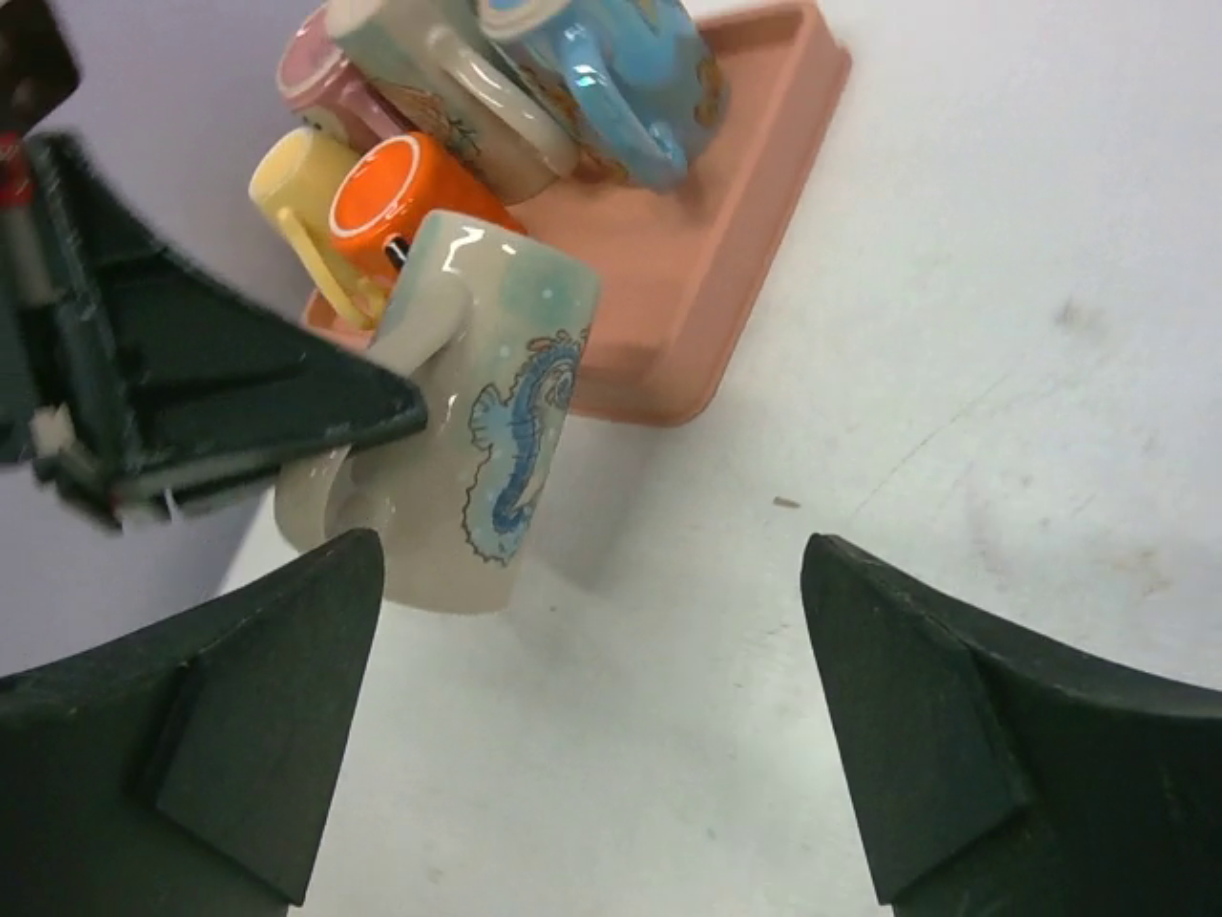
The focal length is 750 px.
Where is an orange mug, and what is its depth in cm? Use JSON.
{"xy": [405, 180], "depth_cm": 39.9}
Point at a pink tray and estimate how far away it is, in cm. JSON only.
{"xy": [694, 297], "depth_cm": 34.2}
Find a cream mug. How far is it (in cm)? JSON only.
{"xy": [489, 314], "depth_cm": 25.5}
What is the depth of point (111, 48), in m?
0.483
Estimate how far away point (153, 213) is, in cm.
51.7
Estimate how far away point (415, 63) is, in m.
0.400
